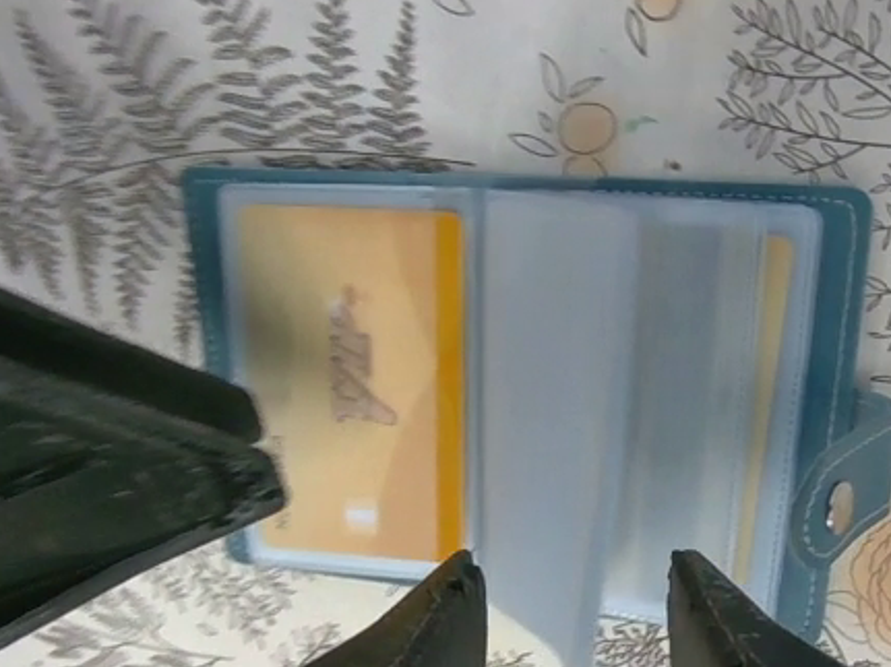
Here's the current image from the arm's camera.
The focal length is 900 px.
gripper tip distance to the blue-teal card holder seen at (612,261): 7.2 centimetres
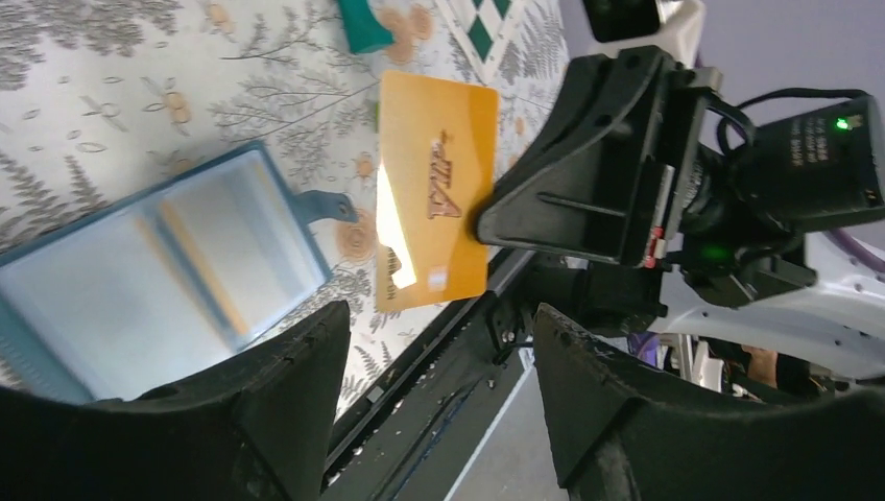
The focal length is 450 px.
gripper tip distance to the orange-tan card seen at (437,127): 6.6 centimetres
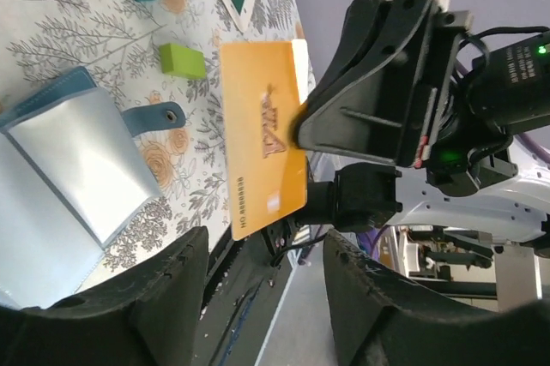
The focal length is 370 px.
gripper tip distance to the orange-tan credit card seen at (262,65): 7.1 centimetres
